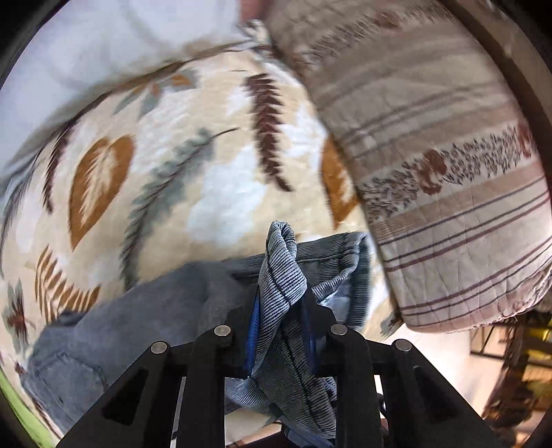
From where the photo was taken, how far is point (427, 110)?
0.178 m

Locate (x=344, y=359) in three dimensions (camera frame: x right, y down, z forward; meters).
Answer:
(0.023, 0.043, 0.061)

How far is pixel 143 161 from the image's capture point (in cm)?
18.8

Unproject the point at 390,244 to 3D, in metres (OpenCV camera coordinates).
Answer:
(0.146, 0.014, 0.248)

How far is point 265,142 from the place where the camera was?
8.83 inches

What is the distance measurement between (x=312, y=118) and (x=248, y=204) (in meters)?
0.158

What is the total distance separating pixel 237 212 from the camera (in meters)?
0.208

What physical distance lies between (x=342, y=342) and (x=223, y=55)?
0.342 m

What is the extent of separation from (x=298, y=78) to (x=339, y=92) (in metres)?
0.064

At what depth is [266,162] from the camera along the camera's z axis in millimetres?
222

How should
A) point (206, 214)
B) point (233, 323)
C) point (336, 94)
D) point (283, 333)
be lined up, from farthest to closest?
point (336, 94) > point (206, 214) > point (283, 333) > point (233, 323)

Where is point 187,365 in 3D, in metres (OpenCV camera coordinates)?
(-0.033, 0.049, 0.063)

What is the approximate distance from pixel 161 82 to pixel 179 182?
6.02 inches

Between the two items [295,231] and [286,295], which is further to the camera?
[295,231]

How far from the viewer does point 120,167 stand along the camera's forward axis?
18.0cm

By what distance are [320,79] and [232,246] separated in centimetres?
26.7

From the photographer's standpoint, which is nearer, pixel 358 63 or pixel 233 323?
pixel 233 323

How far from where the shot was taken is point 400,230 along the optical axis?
9.35 inches

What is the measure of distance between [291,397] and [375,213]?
9.19 inches

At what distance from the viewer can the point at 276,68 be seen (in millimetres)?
238

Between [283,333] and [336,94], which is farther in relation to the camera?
[336,94]

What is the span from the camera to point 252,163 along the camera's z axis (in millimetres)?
217

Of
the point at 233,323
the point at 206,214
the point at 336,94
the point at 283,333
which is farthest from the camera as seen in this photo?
the point at 336,94
